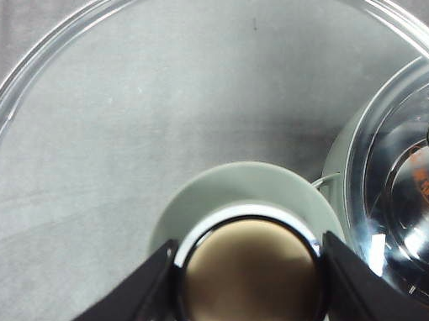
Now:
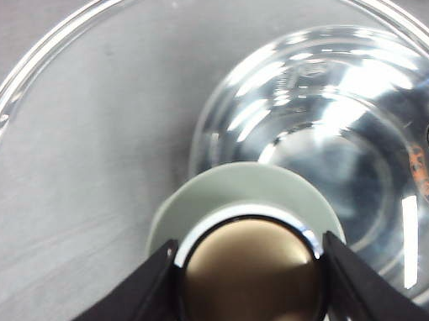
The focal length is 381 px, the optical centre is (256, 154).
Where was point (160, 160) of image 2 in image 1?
[284, 142]
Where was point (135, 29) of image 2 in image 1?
[284, 9]
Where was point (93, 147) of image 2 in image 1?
[225, 116]
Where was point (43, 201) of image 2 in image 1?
[172, 156]
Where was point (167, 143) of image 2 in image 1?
[294, 126]
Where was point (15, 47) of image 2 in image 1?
[171, 8]
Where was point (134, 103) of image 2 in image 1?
[269, 81]
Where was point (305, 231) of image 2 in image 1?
moved
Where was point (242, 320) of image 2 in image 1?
on the gripper
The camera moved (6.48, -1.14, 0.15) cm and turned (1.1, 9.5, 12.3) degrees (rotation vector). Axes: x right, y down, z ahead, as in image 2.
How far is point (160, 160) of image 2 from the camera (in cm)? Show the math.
Match in image 1: (284, 142)
Lens distortion: small
Without the rotation = (284, 142) rotated by (-1.1, -9.5, -12.3) degrees = (219, 150)
Shift in x = 219 - 160 = 59 px
Pixels from centre = 219 - 256 = -37 px
Depth = (focal length * move right - pixels from centre * move ahead) / shift = (381 * 6.48 - (-37) * 0.15) / 59 = (2468.88 - (-5.55)) / 59 = 2474.43 / 59 = 41.9 cm
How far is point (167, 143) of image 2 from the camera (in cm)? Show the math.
Match in image 1: (294, 126)
Lens distortion: small
Without the rotation = (294, 126) rotated by (-1.1, -9.5, -12.3) degrees = (225, 133)
Shift in x = 225 - 167 = 58 px
Pixels from centre = 225 - 256 = -31 px
Depth = (focal length * move right - pixels from centre * move ahead) / shift = (381 * 6.48 - (-31) * 0.15) / 58 = (2468.88 - (-4.65)) / 58 = 2473.53 / 58 = 42.6 cm
